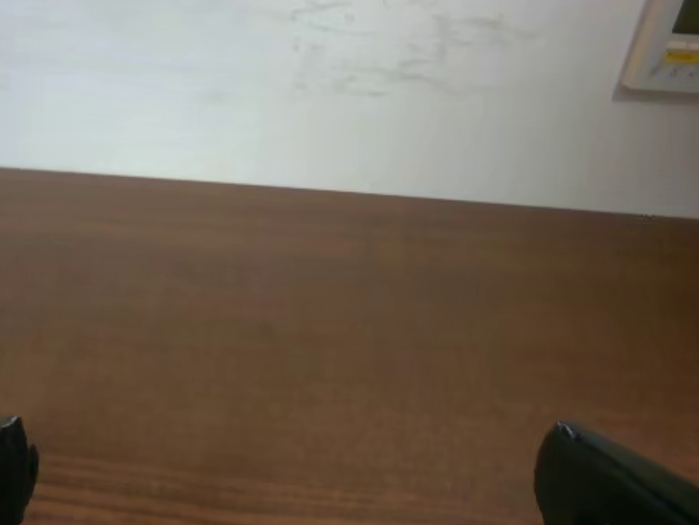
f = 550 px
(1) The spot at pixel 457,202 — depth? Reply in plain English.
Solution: From the viewpoint of this photo, the spot at pixel 457,202 is 64.0 cm away.
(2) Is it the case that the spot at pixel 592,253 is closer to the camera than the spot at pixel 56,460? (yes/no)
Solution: No.
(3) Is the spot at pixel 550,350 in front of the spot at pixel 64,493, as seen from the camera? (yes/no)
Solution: No.
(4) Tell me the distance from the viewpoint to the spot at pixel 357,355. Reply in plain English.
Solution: The spot at pixel 357,355 lies at roughly 38.4 cm from the camera.
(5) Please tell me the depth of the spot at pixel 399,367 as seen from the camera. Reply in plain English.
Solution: The spot at pixel 399,367 is at a depth of 38.0 cm.
